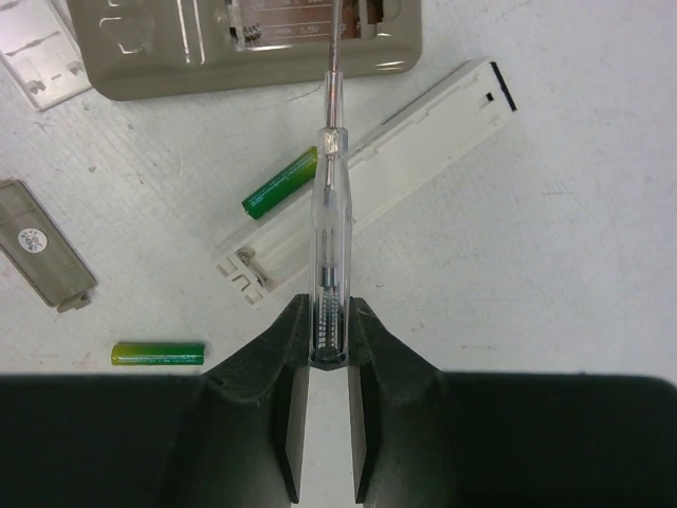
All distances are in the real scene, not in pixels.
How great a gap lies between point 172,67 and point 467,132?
0.400 feet

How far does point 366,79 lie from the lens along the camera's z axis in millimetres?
187

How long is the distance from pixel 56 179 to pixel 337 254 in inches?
5.18

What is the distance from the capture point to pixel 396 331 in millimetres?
236

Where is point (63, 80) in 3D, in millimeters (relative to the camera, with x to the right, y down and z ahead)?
(-108, -68, 163)

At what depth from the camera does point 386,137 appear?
0.579 feet

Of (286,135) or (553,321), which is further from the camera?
(553,321)

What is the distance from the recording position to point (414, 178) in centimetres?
18.3

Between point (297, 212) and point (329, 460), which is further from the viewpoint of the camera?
point (329, 460)

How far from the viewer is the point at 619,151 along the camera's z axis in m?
0.227

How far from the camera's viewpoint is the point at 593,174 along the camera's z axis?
22.8 centimetres

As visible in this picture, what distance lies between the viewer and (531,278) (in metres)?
0.243

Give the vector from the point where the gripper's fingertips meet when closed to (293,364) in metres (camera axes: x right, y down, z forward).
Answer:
(-0.006, 0.004, -0.065)

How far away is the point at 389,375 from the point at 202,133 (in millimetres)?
144

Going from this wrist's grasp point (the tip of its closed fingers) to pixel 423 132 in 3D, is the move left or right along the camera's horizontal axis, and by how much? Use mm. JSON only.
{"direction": "right", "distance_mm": 40}

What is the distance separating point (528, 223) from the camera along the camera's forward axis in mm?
230

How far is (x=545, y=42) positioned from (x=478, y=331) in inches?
6.19

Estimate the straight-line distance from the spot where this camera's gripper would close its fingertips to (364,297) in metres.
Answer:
0.077

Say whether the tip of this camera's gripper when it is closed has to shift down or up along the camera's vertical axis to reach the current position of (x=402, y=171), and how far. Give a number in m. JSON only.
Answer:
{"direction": "up", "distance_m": 0.054}

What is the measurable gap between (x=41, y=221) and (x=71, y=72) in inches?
2.51

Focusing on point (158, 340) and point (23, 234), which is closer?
point (23, 234)

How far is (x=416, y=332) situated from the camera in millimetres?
239

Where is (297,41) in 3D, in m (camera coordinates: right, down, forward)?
(-0.015, -0.081, 0.159)

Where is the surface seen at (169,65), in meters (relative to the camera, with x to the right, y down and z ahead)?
(-0.062, -0.069, 0.153)

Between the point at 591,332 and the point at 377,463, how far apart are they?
10.29 inches

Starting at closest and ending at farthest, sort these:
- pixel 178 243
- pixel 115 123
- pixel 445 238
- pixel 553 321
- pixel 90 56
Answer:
pixel 90 56, pixel 115 123, pixel 178 243, pixel 445 238, pixel 553 321

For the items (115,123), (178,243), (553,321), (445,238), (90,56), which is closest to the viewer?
(90,56)
